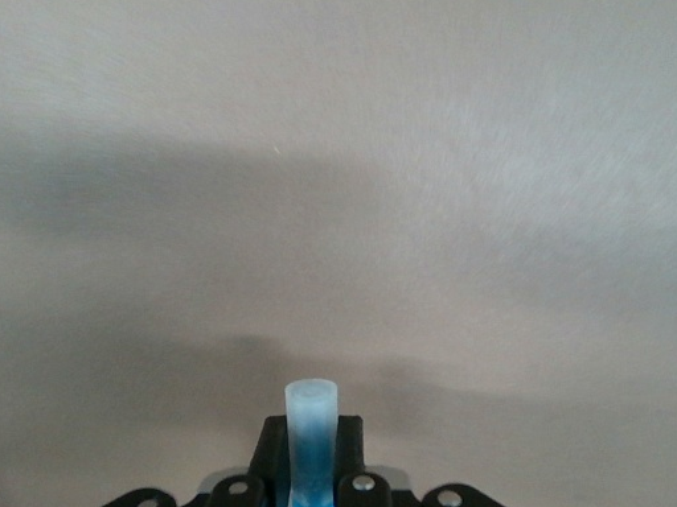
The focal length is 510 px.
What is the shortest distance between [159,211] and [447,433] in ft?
0.47

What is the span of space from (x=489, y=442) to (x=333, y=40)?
6.52 inches

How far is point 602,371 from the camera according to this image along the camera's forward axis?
0.20 meters

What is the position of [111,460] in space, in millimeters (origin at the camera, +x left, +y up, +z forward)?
(93, -85, 208)

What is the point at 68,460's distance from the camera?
0.684ft

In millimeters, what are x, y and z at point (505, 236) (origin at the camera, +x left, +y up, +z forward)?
(-63, 6, 191)

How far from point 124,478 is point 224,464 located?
42 mm

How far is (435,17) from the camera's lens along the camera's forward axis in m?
0.18

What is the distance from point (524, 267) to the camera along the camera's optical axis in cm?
19.2

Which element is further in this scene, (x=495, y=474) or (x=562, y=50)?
(x=495, y=474)

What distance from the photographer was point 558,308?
7.65 inches

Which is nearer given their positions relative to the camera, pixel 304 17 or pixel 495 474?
pixel 304 17

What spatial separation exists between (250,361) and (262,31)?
123 millimetres

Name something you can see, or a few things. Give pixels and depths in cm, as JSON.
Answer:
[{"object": "blue marker", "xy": [311, 435], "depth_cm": 14.1}]

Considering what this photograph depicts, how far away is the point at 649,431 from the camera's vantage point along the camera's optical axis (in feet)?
0.66

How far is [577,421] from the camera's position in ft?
0.66

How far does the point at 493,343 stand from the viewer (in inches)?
7.76
